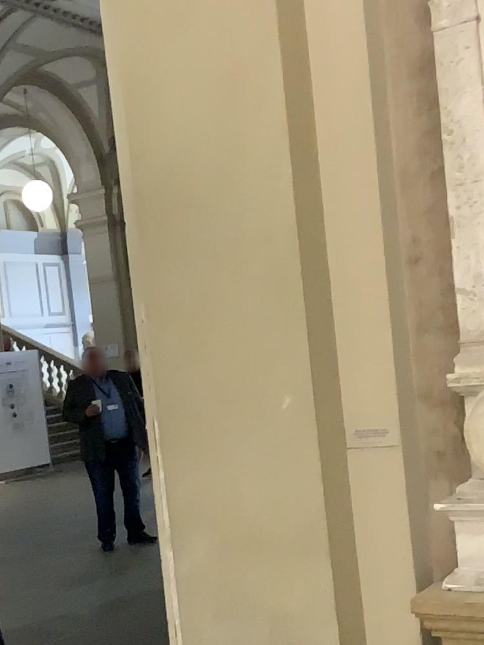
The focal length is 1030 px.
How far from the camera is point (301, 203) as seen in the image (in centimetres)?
327

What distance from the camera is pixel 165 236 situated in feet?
11.3

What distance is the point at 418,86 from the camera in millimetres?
3316

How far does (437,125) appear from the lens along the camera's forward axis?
3.27 meters

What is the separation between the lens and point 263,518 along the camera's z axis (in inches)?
128

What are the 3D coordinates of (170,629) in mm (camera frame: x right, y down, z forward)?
(-240, 1047, 3443)

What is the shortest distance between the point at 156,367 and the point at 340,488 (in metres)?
0.74

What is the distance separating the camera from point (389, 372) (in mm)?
3307

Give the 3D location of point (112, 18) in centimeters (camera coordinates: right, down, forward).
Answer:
(-43, -99, 348)

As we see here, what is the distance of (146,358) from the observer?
347 centimetres

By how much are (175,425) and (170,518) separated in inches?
12.5

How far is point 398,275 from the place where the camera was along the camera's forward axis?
3.32 m

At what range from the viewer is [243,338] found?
3.26m

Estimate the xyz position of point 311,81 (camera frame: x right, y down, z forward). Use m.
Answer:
(0.21, -0.73, 3.27)
